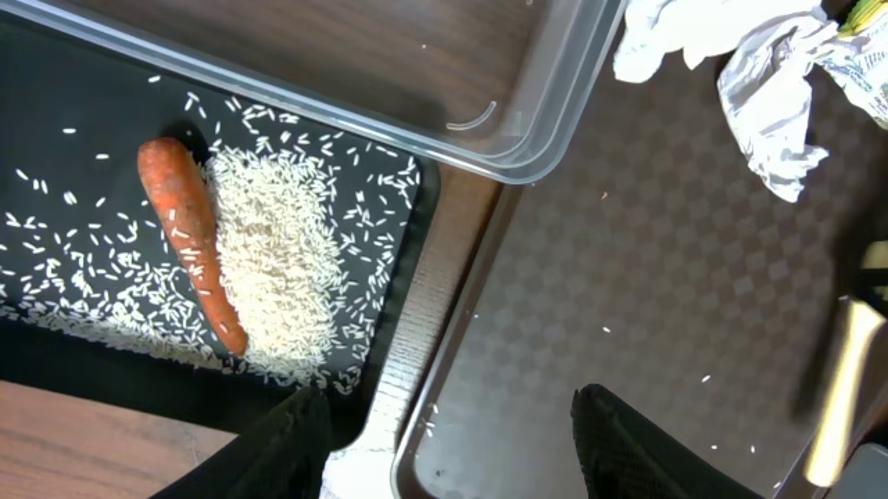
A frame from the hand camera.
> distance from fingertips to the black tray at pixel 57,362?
approx 27.8 cm
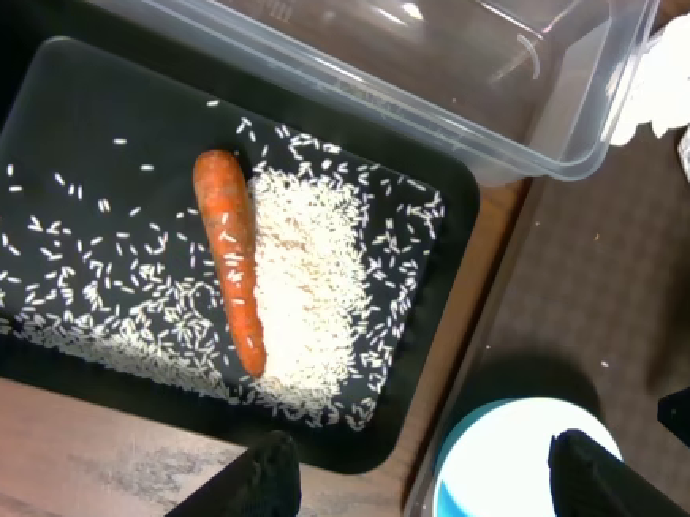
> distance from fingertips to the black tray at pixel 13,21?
approx 31.1 cm
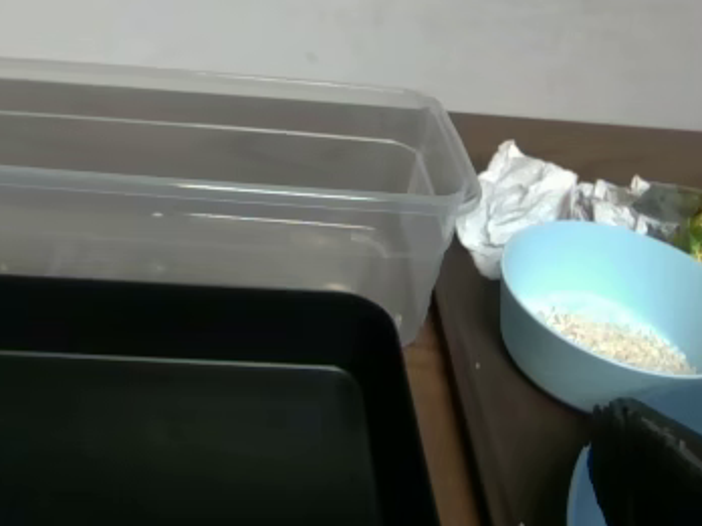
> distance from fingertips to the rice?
approx 30.7 cm
